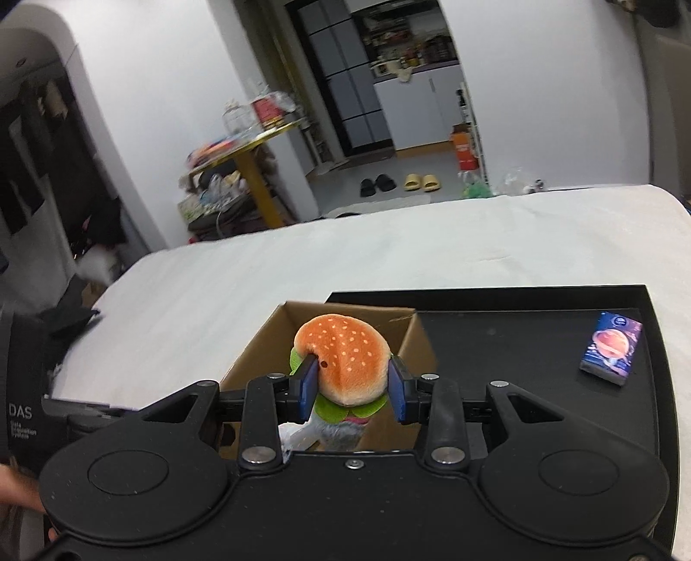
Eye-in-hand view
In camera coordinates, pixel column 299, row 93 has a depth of 105 in.
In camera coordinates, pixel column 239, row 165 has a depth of 44 in.
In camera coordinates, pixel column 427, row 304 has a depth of 14 in.
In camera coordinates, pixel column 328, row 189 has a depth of 93 in.
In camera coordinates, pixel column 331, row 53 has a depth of 94 in.
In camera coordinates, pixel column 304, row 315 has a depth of 12 in.
